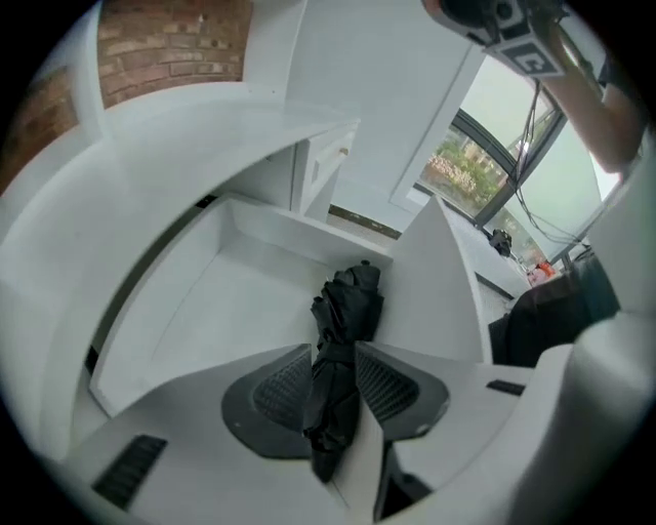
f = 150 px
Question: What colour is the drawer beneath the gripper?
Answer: The drawer is white.

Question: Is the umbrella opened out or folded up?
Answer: The umbrella is folded up.

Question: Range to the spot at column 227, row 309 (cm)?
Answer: Approx. 19 centimeters.

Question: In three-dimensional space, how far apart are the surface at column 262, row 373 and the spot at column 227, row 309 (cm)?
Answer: Approx. 18 centimeters.

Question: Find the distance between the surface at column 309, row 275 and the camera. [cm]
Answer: Approx. 25 centimeters.

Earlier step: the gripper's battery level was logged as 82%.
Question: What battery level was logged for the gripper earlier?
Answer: 82%

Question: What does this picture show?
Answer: A gripper holds a folded black umbrella over an open white drawer, with a brick wall and a window in the background.

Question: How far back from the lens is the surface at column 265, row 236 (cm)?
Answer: Approx. 25 centimeters.

